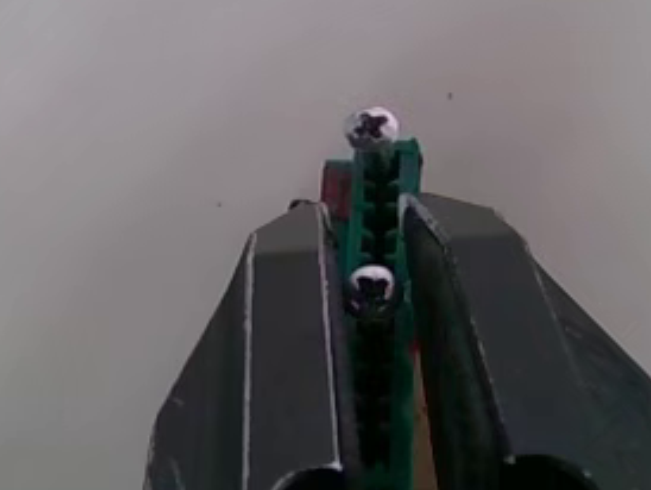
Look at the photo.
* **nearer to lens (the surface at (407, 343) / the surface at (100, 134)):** the surface at (407, 343)
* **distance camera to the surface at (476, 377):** 0.070 m
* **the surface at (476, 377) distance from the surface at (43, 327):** 0.065 m
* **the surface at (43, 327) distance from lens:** 0.115 m
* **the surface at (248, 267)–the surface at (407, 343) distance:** 0.020 m
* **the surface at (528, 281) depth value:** 0.077 m
